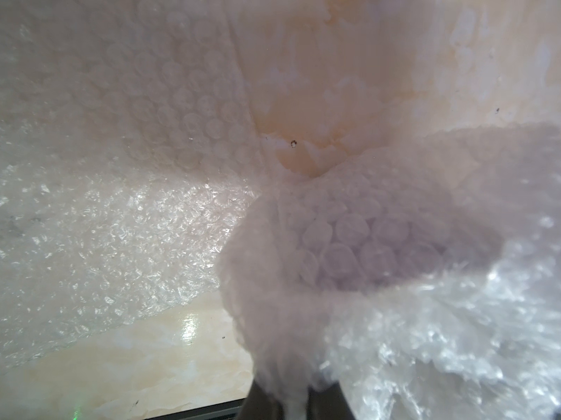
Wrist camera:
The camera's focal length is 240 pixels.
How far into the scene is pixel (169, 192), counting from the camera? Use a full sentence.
The z-distance from the camera to pixel (169, 192) is 130 mm.
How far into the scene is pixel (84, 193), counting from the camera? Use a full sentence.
The z-distance from the camera to pixel (84, 193) is 122 mm.
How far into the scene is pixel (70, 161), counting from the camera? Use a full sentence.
The z-distance from the camera to pixel (70, 161) is 115 mm.
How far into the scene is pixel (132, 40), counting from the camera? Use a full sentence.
The z-distance from the camera to pixel (132, 40) is 100 mm.
